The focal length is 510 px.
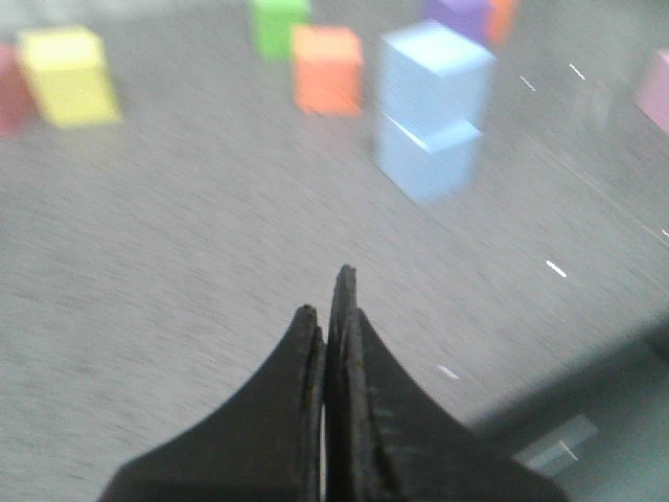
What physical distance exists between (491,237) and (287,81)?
30.5 cm

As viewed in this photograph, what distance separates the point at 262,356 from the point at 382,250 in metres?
0.130

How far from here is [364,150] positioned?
0.505 m

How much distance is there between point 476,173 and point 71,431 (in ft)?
1.257

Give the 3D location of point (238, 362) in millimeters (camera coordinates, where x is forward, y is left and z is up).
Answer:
(334, 63, -87)

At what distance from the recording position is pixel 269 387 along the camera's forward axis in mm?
78

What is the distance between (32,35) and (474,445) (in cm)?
74.9

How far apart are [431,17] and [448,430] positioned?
66.1cm

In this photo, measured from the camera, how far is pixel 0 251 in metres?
0.392

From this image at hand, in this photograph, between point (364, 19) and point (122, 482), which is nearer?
point (122, 482)

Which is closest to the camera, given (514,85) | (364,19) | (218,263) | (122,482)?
(122,482)

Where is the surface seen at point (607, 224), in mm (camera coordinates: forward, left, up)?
(446, -235, 3)

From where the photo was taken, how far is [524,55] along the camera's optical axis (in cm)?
66.4

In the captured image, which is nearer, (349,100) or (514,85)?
(349,100)

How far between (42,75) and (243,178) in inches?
8.06

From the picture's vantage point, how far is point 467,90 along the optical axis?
0.412 meters

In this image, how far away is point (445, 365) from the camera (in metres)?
0.341

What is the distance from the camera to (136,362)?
1.088 feet

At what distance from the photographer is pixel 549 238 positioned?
1.411ft

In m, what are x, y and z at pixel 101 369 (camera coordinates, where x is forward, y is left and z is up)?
(0.327, 0.148, -0.090)

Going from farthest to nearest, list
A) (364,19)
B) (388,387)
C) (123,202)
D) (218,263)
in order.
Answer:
(364,19), (123,202), (218,263), (388,387)

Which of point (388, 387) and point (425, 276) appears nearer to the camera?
point (388, 387)

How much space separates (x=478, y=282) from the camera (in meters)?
0.392
